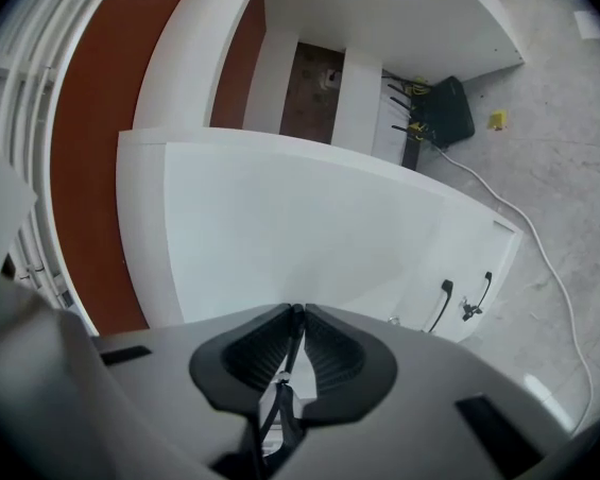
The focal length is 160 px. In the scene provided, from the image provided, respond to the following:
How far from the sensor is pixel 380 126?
48.3 cm

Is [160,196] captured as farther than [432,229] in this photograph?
No

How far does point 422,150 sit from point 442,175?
0.17 m

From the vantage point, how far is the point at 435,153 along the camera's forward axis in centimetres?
45.7

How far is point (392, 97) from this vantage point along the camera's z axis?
410 mm

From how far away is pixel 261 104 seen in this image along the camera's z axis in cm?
42.2

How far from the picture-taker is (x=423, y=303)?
170 millimetres

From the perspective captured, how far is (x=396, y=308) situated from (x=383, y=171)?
148 mm

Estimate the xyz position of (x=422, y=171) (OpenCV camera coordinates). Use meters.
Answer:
(0.507, -0.275, 0.535)

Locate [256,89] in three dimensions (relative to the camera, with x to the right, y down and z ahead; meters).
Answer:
(-0.147, -0.498, 0.399)

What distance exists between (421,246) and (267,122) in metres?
0.55

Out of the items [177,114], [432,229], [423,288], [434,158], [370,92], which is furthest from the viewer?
[434,158]

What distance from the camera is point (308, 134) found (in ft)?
1.75

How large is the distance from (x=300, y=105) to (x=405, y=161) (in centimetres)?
47.9

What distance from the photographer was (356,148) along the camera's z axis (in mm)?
468

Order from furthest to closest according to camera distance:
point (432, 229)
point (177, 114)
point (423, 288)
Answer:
point (423, 288)
point (432, 229)
point (177, 114)

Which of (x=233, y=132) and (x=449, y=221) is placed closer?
(x=233, y=132)

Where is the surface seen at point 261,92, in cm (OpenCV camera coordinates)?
(-12.9, -48.6, 40.5)

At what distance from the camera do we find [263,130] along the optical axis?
45.8 centimetres

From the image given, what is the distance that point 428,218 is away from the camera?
0.421 ft

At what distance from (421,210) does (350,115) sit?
0.49m

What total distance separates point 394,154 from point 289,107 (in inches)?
17.64

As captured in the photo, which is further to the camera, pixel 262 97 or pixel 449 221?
pixel 262 97
